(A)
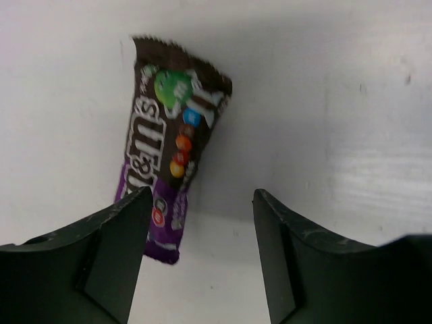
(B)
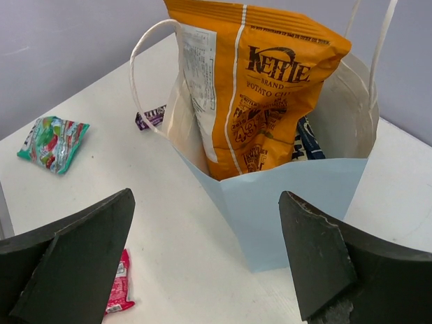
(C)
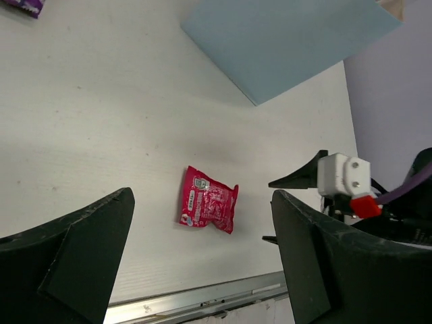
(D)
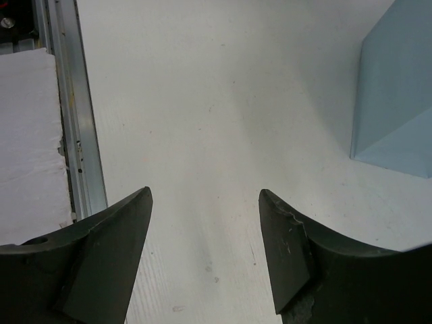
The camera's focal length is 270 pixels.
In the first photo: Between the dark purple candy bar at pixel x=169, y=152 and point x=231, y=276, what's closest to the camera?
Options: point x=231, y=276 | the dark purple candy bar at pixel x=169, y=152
the dark purple candy bar at pixel x=169, y=152
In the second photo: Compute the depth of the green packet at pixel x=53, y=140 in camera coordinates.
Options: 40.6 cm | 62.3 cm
62.3 cm
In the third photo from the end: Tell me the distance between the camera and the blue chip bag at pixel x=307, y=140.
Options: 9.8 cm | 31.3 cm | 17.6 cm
31.3 cm
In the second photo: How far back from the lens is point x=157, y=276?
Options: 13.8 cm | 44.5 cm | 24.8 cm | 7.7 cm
44.5 cm
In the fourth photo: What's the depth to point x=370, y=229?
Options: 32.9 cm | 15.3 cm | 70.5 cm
32.9 cm
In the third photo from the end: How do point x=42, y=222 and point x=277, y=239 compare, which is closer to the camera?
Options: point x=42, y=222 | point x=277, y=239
point x=277, y=239
